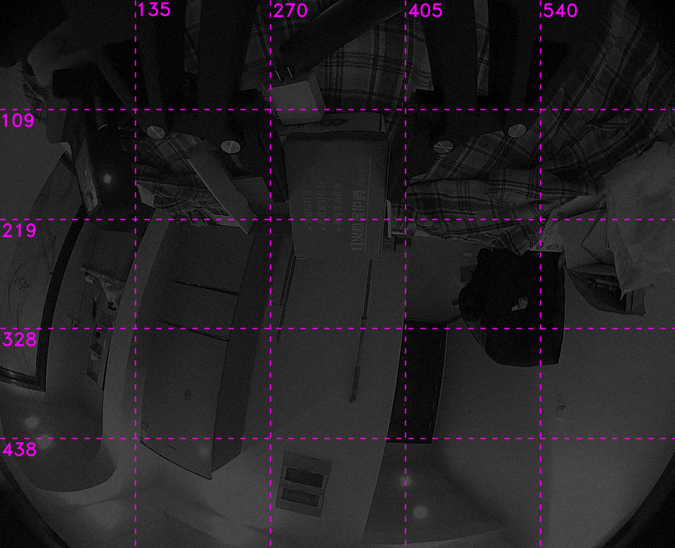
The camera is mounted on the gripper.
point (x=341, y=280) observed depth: 1.8 meters
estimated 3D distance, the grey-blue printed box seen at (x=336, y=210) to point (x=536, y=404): 2.3 meters
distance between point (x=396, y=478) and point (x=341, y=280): 3.0 meters
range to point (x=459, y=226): 0.3 meters
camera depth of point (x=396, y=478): 2.5 meters
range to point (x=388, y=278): 1.8 meters
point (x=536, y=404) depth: 1.4 meters
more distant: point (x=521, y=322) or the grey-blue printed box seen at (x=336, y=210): point (x=521, y=322)
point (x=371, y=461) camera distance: 1.3 meters
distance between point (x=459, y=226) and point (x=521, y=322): 1.2 meters
